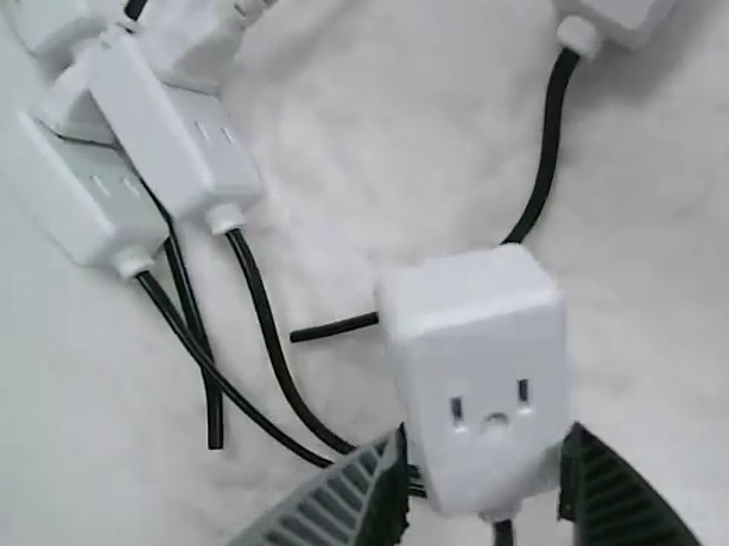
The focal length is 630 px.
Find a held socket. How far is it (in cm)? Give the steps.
Position in the image: (481, 397)
Edges: (460, 254), (516, 508)
Size in the image = √((516 − 460)² + (508 − 254)²) = 260 px
Physical size ≈ 5.3 cm
Depth = focal length × physical size ÷ size in the image = 630 × 5.3 ÷ 260 = 12.8 cm
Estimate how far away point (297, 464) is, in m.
0.218
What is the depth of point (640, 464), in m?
0.185
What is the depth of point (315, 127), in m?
0.190
